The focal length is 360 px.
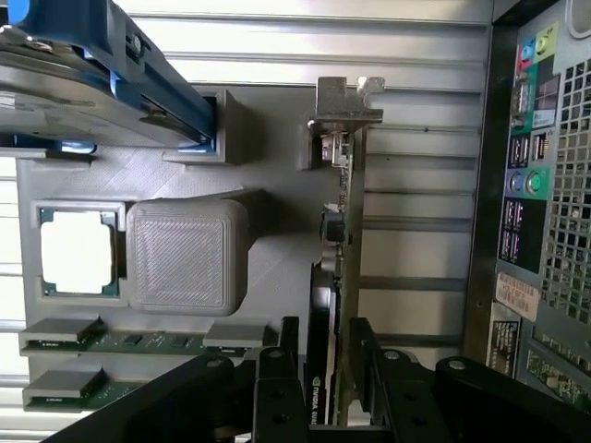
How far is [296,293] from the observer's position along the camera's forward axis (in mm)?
233

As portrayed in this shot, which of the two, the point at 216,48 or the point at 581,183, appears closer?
the point at 581,183

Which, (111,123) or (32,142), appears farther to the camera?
(32,142)

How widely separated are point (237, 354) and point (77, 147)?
15.7 cm

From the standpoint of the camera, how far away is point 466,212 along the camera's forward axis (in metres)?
0.232

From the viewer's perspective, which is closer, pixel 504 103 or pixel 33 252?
pixel 504 103

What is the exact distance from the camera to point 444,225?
234 mm

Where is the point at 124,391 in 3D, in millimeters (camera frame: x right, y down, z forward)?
(-110, 107, 232)

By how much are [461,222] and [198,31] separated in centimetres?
20.5

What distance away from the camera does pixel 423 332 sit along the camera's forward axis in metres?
0.242

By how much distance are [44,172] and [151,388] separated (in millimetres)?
199

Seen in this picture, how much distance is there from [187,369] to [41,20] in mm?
84

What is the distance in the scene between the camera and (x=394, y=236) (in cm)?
23.5

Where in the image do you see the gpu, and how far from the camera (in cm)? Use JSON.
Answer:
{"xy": [339, 226], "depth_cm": 15.4}

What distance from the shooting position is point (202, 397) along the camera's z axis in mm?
91

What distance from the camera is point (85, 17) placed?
0.233 ft

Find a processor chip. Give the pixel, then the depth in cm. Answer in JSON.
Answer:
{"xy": [78, 249], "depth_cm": 21.6}

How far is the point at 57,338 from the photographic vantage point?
0.698 feet

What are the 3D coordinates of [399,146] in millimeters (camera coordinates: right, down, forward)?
(66, -50, 229)

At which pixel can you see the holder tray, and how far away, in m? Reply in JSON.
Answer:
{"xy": [267, 175], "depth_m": 0.225}
